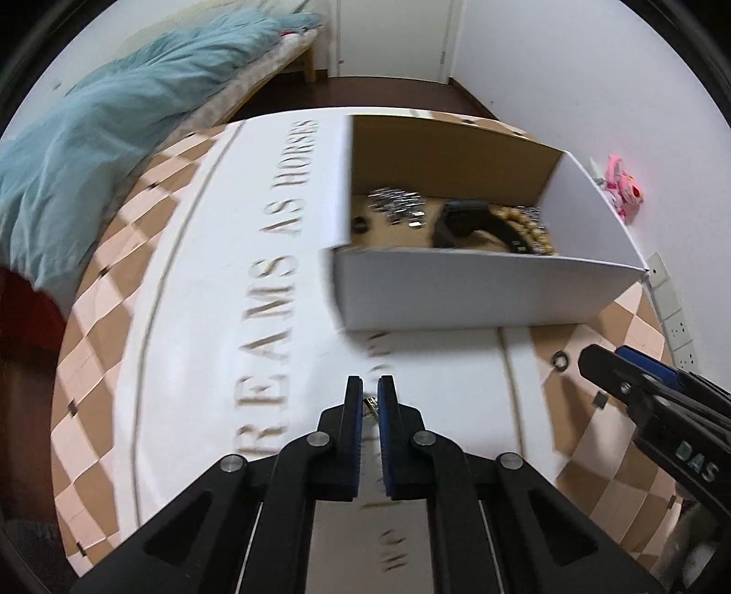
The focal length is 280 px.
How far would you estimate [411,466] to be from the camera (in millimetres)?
70

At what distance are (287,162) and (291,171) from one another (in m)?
0.018

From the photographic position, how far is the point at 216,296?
160 millimetres

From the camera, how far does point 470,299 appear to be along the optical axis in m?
0.124

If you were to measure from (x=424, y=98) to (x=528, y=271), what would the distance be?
187.5cm

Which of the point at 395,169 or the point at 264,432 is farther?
the point at 395,169

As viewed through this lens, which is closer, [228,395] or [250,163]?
[228,395]

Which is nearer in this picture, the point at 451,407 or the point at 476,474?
the point at 476,474

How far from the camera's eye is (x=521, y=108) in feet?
3.034

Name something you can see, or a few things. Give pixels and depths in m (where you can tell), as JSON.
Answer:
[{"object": "teal blanket", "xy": [114, 137]}, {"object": "gold bead bracelet", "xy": [530, 229]}, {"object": "white cardboard box", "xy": [479, 293], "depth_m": 0.119}, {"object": "small black ring", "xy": [559, 360]}, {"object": "black watch", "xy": [461, 220], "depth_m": 0.168}]

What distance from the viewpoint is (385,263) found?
97 millimetres

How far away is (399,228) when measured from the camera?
0.191 m

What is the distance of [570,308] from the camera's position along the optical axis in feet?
0.455

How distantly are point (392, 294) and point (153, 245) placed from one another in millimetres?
204

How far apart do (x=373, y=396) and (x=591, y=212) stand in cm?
19.3

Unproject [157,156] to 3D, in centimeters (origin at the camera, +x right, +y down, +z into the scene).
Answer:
(-28.3, -20.9, 25.5)

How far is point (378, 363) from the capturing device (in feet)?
0.479

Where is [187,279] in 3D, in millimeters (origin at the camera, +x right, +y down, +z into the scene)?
(-124, -21, 165)
